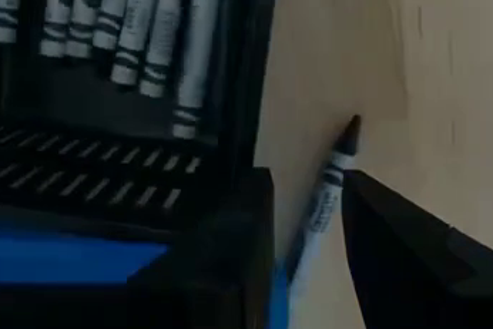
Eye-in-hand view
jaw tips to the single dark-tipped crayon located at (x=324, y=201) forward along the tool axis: 0.04 metres.
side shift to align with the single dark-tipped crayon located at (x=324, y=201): Right 0.01 metres.
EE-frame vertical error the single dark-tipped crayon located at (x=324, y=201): Down 0.03 metres.
